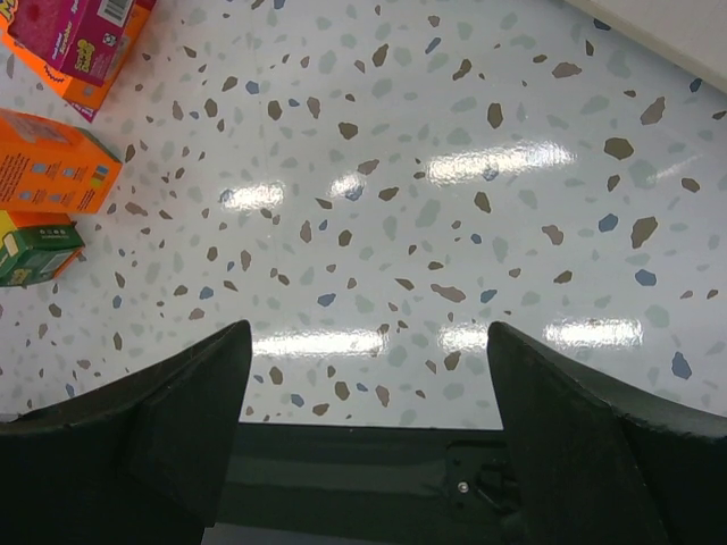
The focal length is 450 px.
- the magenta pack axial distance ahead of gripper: 324 millimeters.
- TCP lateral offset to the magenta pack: Left by 255 millimeters.
